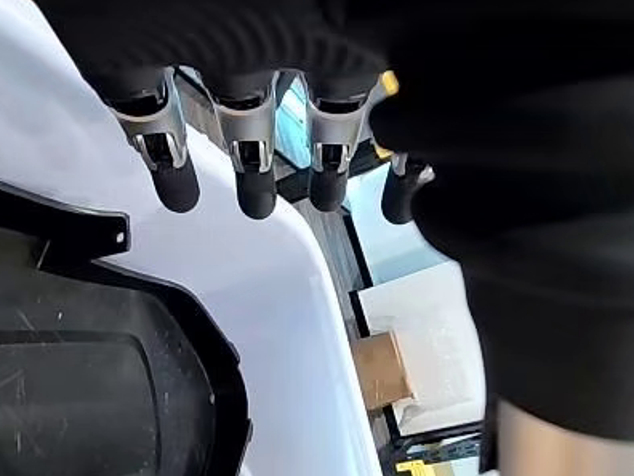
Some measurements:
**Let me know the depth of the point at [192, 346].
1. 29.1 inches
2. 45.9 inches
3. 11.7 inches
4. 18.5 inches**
3

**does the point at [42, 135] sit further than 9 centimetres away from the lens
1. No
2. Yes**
2

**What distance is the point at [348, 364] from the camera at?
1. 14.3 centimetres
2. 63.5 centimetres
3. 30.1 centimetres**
3

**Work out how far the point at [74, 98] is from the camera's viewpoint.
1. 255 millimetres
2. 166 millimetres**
2

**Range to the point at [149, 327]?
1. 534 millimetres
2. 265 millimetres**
2

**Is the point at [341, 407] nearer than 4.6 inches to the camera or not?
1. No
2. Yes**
1

